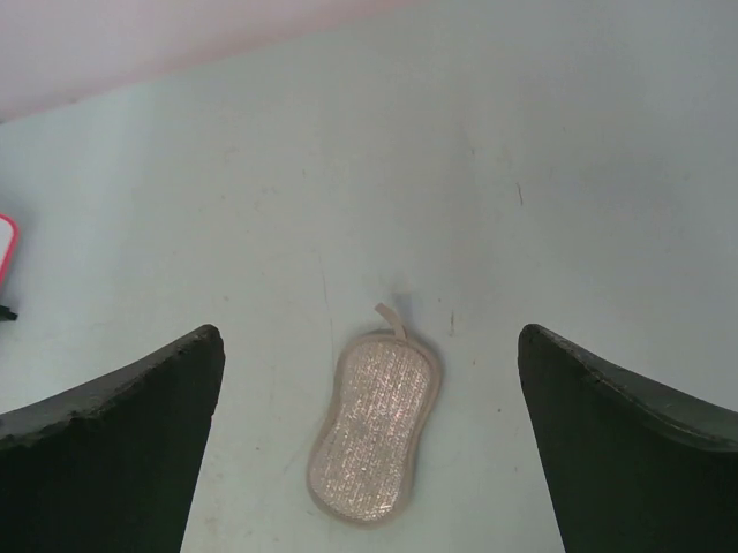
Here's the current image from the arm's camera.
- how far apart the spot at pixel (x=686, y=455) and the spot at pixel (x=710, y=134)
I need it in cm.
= 47.2
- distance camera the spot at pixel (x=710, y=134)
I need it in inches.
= 17.1
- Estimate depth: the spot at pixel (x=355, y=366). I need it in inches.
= 17.4
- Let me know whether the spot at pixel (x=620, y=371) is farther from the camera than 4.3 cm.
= yep
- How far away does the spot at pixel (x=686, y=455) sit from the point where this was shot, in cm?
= 6.8
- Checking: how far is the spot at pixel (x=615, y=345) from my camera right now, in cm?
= 38.7
